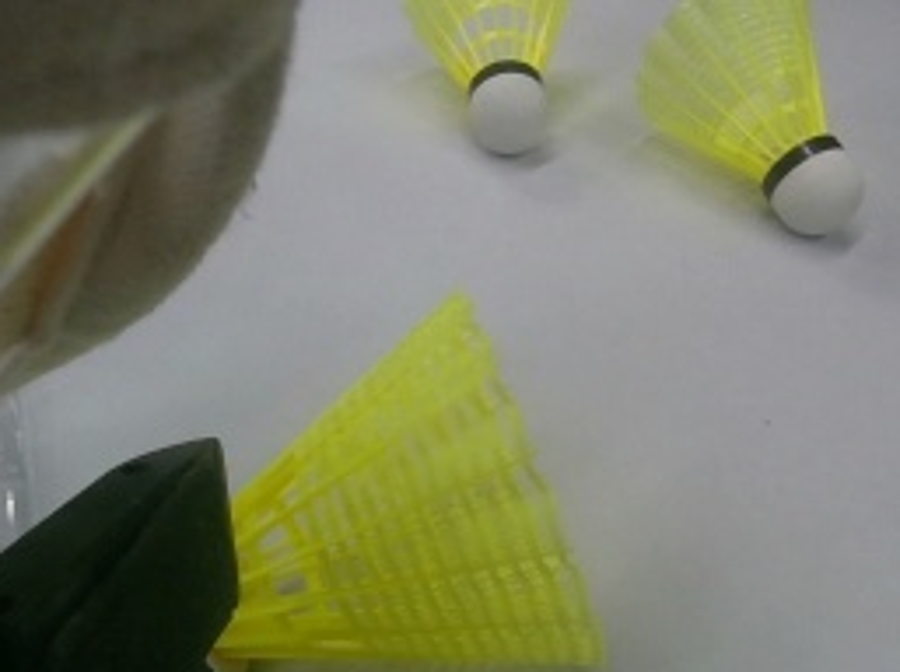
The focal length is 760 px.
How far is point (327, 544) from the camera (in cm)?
10.7
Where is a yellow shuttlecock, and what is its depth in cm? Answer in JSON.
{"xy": [730, 78], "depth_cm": 23.7}
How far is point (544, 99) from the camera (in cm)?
25.8
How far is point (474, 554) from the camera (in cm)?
10.0
